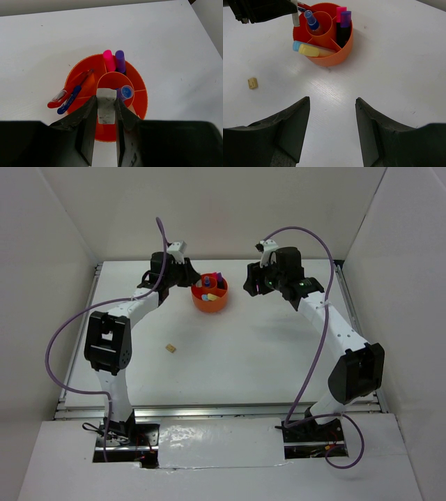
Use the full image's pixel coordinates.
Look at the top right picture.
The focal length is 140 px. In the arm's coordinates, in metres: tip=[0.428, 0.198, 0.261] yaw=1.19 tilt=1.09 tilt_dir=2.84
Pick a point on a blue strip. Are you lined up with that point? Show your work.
Blue strip: at (296, 45)
Spot straight below the gripper: (349, 107)
Offset right in the picture ≈ -0.105 m
Offset up in the picture ≈ 0.131 m
Picture right, in the arm's axes = (cos(yaw), sin(yaw)) = (cos(1.19), sin(1.19)) = (0.372, 0.928)
Picture up, in the arm's axes = (-sin(yaw), cos(yaw)) = (-0.928, 0.372)
Move = offset right × picture right + offset up × picture up = -0.105 × (0.372, 0.928) + 0.131 × (-0.928, 0.372) = (-0.161, -0.049) m
Target = tip + move = (0.428, 0.198) + (-0.161, -0.049) = (0.267, 0.149) m
Length of the move = √((-0.161)² + (-0.049)²) = 0.168 m
Lined up (within 0.02 m)? 0.168 ≥ 0.02, so no
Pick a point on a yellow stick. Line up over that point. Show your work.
Yellow stick: at (312, 50)
Spot straight below the gripper: (349, 107)
Offset right in the picture ≈ -0.072 m
Offset up in the picture ≈ 0.121 m
Picture right, in the arm's axes = (cos(yaw), sin(yaw)) = (cos(1.19), sin(1.19)) = (0.372, 0.928)
Picture up, in the arm's axes = (-sin(yaw), cos(yaw)) = (-0.928, 0.372)
Move = offset right × picture right + offset up × picture up = -0.072 × (0.372, 0.928) + 0.121 × (-0.928, 0.372) = (-0.139, -0.022) m
Target = tip + move = (0.428, 0.198) + (-0.139, -0.022) = (0.289, 0.176) m
Length of the move = √((-0.139)² + (-0.022)²) = 0.141 m
Lined up before moving (within 0.02 m)? 0.141 ≥ 0.02, so no
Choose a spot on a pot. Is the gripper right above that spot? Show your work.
Pot: at (331, 59)
Spot straight below the gripper: (349, 107)
Offset right in the picture ≈ -0.035 m
Offset up in the picture ≈ 0.111 m
Picture right, in the arm's axes = (cos(yaw), sin(yaw)) = (cos(1.19), sin(1.19)) = (0.372, 0.928)
Picture up, in the arm's axes = (-sin(yaw), cos(yaw)) = (-0.928, 0.372)
Move = offset right × picture right + offset up × picture up = -0.035 × (0.372, 0.928) + 0.111 × (-0.928, 0.372) = (-0.116, 0.009) m
Target = tip + move = (0.428, 0.198) + (-0.116, 0.009) = (0.312, 0.207) m
Length of the move = √((-0.116)² + 0.009²) = 0.116 m
Lined up (within 0.02 m)? 0.116 ≥ 0.02, so no
